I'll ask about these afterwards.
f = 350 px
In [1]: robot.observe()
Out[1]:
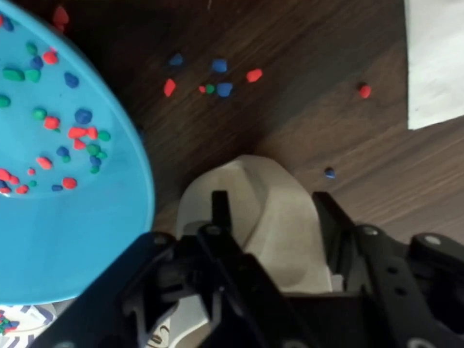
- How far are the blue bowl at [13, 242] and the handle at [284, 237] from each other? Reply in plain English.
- The real-world distance between the blue bowl at [13, 242] and the handle at [284, 237] is approximately 0.16 m.
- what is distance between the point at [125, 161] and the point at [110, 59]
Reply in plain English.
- From the point at [125, 161] to the point at [110, 59] it is 0.06 m.
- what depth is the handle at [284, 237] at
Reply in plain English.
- The distance from the camera to the handle at [284, 237] is 0.16 m.
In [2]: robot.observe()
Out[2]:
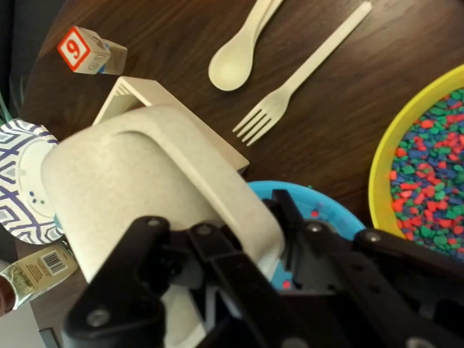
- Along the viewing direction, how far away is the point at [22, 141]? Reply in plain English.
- The distance from the camera to the point at [22, 141] is 0.42 m.
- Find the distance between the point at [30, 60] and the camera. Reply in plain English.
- The point at [30, 60] sits 1.05 m from the camera.
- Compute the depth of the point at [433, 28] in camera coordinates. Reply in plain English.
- The point at [433, 28] appears at a camera distance of 0.28 m.
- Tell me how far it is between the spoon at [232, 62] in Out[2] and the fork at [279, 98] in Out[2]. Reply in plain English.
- A string stretched from the spoon at [232, 62] in Out[2] to the fork at [279, 98] in Out[2] would measure 0.05 m.
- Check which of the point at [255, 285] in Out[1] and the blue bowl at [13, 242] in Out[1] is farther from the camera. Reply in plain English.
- As for the point at [255, 285] in Out[1] and the blue bowl at [13, 242] in Out[1], the farther away is the blue bowl at [13, 242] in Out[1].
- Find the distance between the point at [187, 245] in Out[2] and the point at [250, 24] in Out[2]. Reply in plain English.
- As the crow flies, the point at [187, 245] in Out[2] to the point at [250, 24] in Out[2] is 0.25 m.
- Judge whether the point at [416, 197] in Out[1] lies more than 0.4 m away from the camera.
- no
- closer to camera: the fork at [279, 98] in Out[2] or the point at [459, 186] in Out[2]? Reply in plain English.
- Of the fork at [279, 98] in Out[2] and the point at [459, 186] in Out[2], the shallower in depth is the point at [459, 186] in Out[2].
